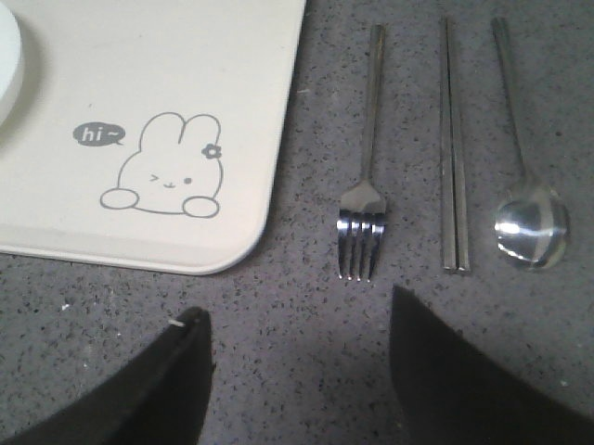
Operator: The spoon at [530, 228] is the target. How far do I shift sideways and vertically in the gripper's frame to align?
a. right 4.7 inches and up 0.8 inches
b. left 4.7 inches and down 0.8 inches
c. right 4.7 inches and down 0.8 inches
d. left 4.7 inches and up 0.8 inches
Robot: c. right 4.7 inches and down 0.8 inches
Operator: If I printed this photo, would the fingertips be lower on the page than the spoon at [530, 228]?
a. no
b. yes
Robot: b. yes
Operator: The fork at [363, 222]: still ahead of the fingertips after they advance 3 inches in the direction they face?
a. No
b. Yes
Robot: b. Yes
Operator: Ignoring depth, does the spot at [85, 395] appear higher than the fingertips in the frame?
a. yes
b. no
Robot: b. no
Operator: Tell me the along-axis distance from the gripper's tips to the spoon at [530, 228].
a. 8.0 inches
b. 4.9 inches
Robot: b. 4.9 inches
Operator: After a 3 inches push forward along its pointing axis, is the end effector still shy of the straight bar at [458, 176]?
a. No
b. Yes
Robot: b. Yes
